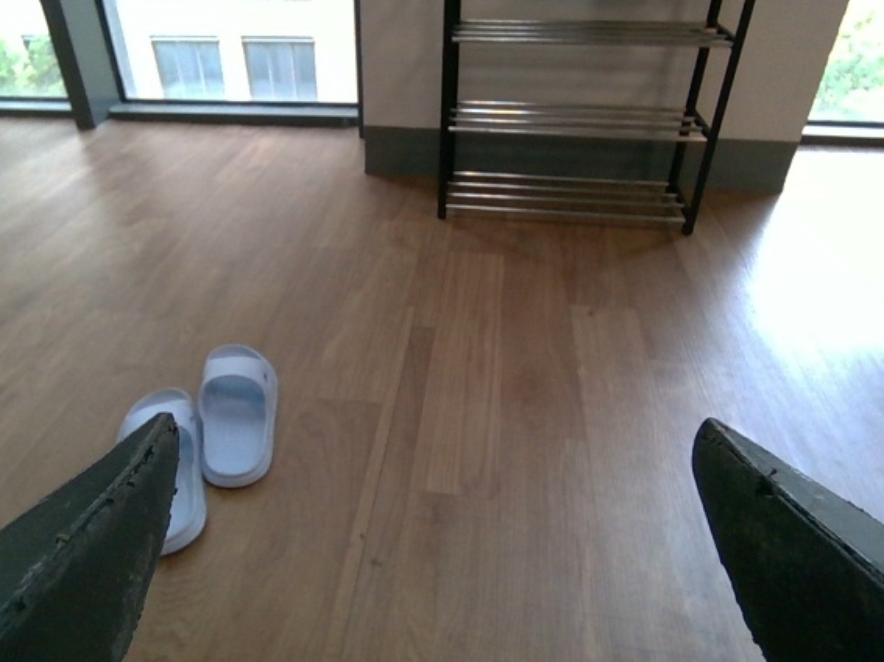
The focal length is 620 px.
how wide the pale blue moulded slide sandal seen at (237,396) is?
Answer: About 3.7 inches.
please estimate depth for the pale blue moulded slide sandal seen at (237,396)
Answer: About 32.2 inches.
